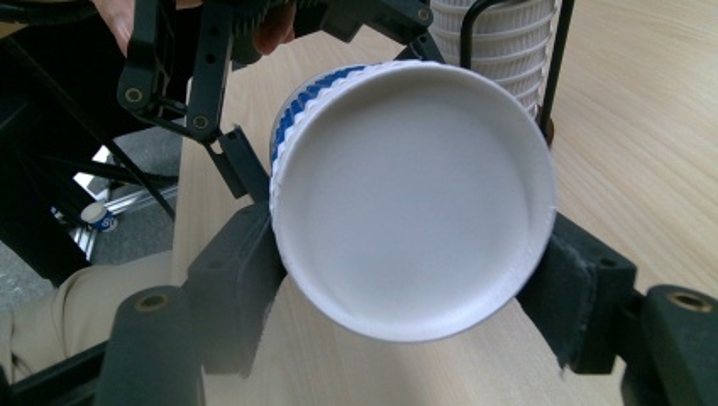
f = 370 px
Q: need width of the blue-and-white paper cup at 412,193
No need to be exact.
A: about 0.06 m
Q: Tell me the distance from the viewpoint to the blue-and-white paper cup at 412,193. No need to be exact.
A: about 0.08 m
